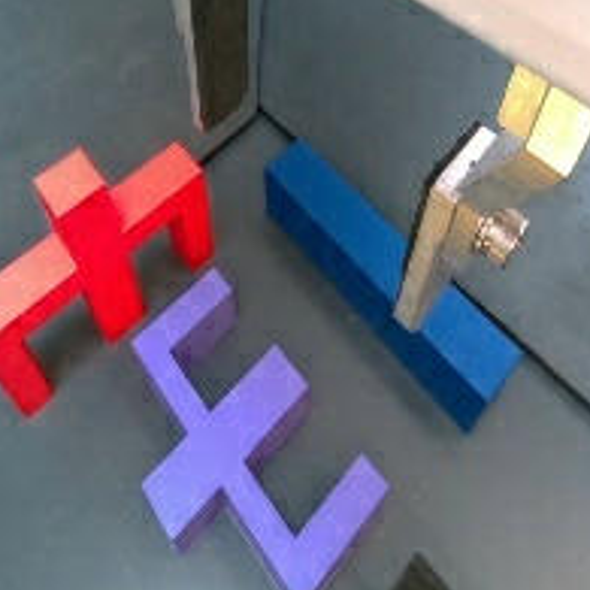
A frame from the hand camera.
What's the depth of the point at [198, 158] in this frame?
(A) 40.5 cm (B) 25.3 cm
A
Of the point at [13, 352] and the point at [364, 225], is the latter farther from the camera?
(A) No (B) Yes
B
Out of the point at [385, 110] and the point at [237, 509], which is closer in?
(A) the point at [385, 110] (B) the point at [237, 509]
B
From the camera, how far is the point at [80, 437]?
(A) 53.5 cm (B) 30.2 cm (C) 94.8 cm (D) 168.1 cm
B
